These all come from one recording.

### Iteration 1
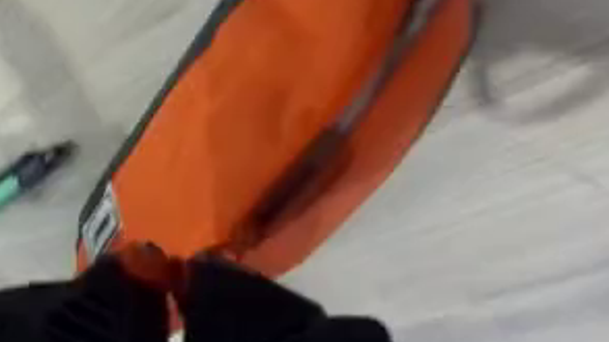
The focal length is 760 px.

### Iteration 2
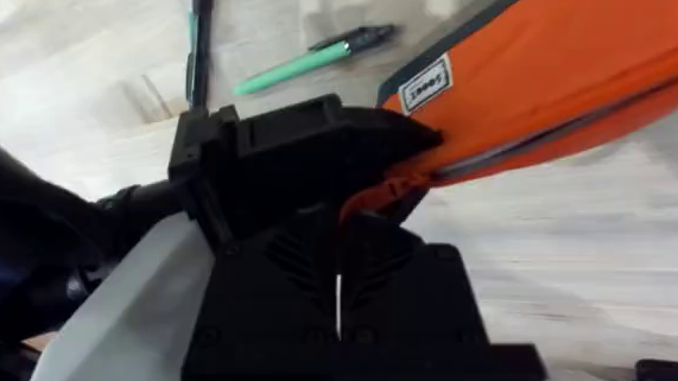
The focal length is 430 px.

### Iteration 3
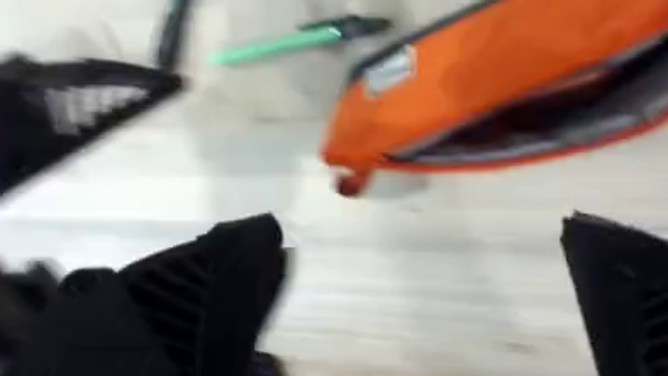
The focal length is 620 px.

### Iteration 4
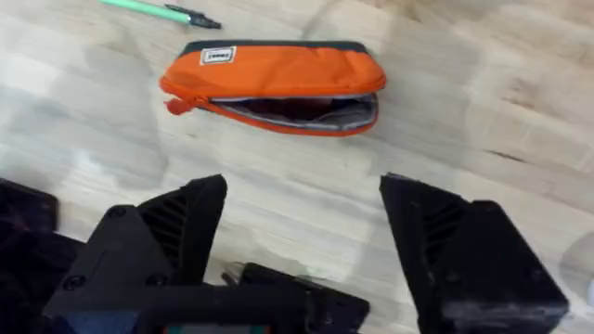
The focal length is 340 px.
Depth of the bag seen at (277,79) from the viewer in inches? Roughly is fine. 12 inches
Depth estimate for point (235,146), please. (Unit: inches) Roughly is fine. 17 inches
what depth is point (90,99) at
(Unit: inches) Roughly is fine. 17 inches
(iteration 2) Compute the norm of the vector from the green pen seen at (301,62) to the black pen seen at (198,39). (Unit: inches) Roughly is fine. 4 inches
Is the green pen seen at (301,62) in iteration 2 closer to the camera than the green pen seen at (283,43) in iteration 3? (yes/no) yes
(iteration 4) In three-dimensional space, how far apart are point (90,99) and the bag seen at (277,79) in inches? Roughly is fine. 11 inches
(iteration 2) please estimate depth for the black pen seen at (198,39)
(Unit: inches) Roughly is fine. 13 inches
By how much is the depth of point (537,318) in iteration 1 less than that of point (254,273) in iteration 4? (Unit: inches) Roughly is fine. 6 inches
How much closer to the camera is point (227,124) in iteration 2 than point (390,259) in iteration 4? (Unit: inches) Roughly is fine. 11 inches
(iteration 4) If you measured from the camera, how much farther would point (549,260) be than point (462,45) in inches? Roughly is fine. 4 inches
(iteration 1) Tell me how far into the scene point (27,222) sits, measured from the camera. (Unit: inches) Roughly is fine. 15 inches
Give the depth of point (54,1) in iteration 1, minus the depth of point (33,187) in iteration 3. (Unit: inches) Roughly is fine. -14 inches
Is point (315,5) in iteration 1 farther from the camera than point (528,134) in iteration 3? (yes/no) no
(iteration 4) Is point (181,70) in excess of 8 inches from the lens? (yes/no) yes
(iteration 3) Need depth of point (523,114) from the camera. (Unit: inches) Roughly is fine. 12 inches
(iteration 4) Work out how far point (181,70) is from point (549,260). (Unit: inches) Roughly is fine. 20 inches
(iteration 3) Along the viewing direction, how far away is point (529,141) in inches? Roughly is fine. 12 inches
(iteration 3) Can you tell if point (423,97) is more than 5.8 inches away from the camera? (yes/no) yes
